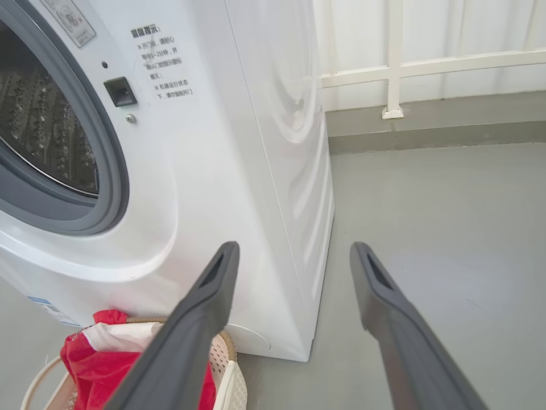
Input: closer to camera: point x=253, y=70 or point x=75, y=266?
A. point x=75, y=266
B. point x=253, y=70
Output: B
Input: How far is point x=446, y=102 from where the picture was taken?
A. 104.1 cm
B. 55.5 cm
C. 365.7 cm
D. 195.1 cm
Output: A
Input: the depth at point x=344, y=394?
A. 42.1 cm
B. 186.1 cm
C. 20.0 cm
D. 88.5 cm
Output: A
